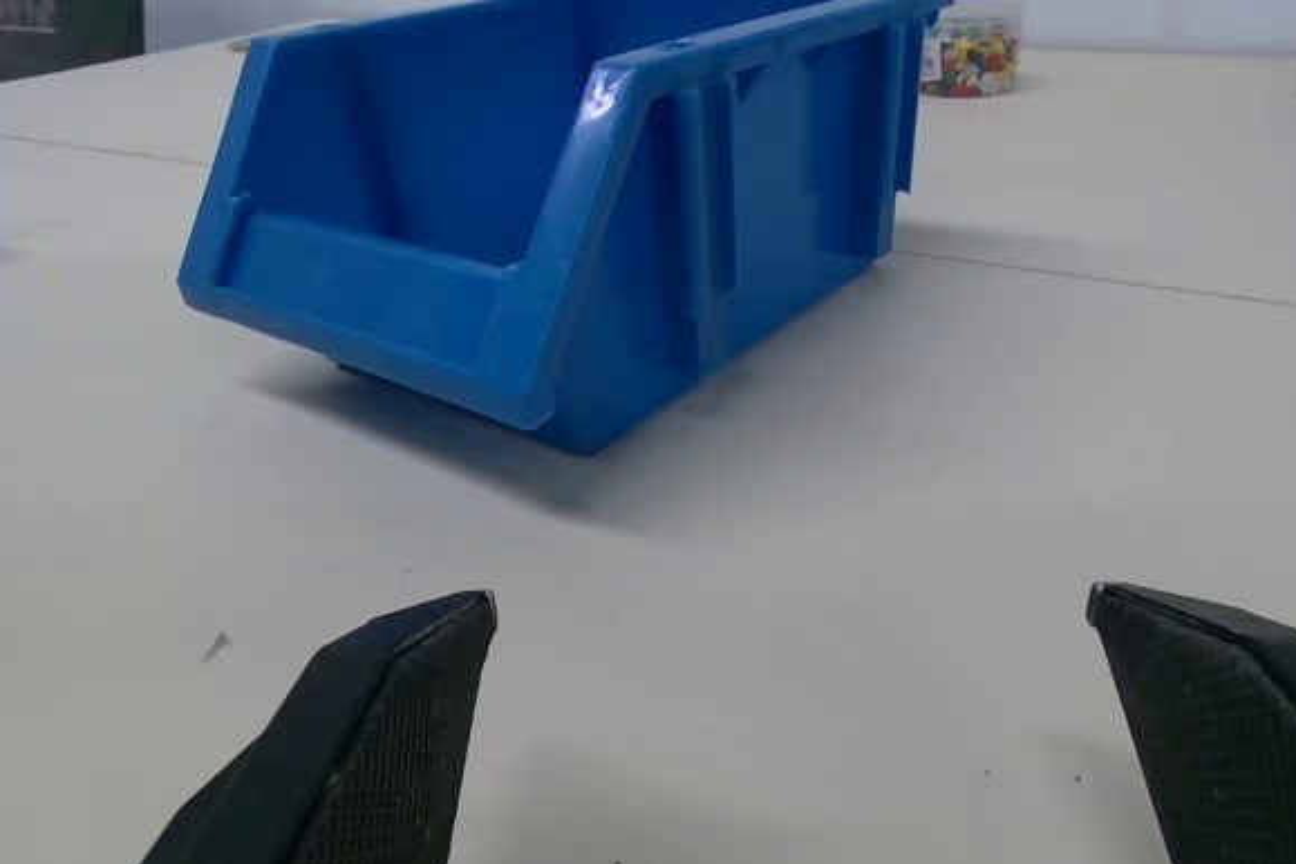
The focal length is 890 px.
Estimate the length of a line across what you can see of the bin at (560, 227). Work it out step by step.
Physical size ~ 19.4 cm
Opposite edges: (193, 227), (891, 227)
Size in the image = 891 - 193 = 698 px
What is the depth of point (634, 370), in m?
0.198
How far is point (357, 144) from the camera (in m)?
0.222
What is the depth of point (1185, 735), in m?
0.083
